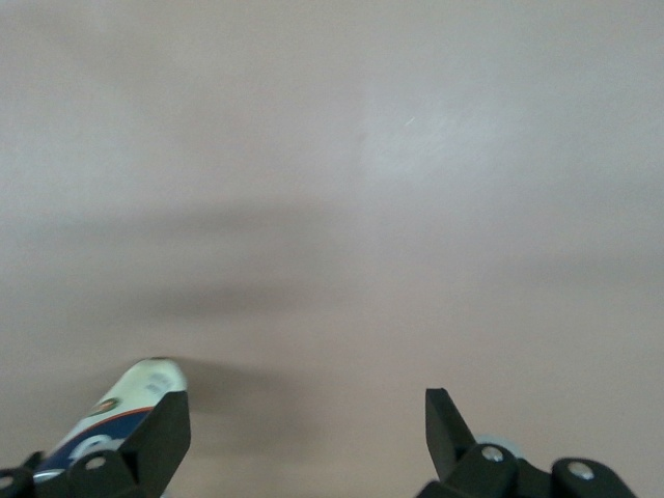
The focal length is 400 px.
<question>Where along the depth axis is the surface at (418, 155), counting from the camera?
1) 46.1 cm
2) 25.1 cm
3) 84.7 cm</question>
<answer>1</answer>
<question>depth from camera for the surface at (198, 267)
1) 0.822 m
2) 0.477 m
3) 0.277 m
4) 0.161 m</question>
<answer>2</answer>
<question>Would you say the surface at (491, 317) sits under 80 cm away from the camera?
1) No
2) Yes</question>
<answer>2</answer>
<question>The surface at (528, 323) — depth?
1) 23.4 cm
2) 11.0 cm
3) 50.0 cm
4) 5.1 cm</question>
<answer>3</answer>
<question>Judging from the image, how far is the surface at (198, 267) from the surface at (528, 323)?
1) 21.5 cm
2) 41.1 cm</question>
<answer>2</answer>
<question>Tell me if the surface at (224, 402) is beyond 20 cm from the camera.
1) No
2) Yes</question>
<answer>2</answer>
